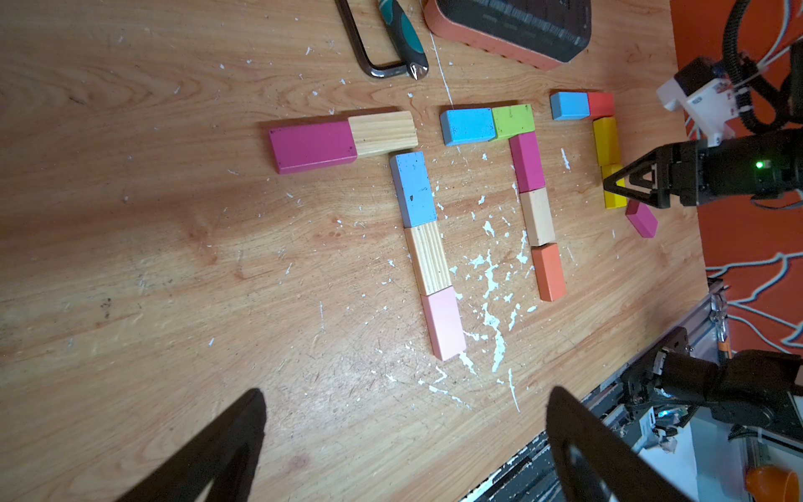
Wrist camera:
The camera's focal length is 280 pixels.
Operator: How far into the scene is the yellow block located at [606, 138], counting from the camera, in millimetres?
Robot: Close to 390 millimetres.
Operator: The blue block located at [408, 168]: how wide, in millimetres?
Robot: It measures about 32 millimetres.
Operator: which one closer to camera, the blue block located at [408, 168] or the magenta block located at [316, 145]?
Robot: The magenta block is the nearer one.
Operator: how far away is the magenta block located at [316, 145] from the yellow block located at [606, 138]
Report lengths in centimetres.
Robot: 39.5 centimetres or so.
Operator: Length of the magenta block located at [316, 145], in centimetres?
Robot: I make the magenta block located at [316, 145] about 6.0 centimetres.
